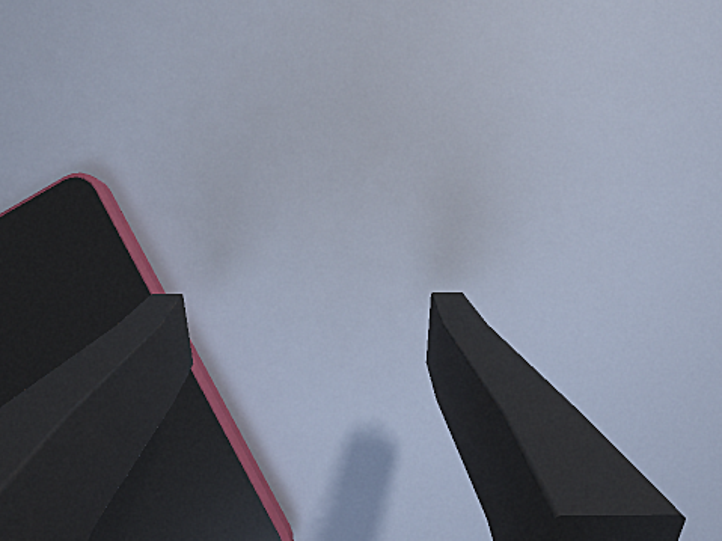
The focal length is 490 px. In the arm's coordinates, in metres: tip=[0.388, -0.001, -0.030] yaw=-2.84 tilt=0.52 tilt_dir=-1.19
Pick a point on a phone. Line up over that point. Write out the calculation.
Phone: pixel (56, 306)
Where the gripper would land: (319, 328)
Error right in the picture: about -0.083 m
Error up in the picture: about 0.007 m
Picture right, in the arm's axes = (cos(yaw), sin(yaw)) = (cos(-2.84), sin(-2.84)) = (-0.955, -0.297)
Picture up, in the arm's axes = (-sin(yaw), cos(yaw)) = (0.297, -0.955)
Move = error right * picture right + error up * picture up = -0.083 * (-0.955, -0.297) + 0.007 * (0.297, -0.955) = (0.081, 0.018) m
Target = tip + move = (0.388, -0.001) + (0.081, 0.018) = (0.469, 0.017) m
Distance to move = sqrt(0.081^2 + 0.018^2) = 0.083 m
Lined up before moving (within 0.02 m)? 0.083 >= 0.02, so no
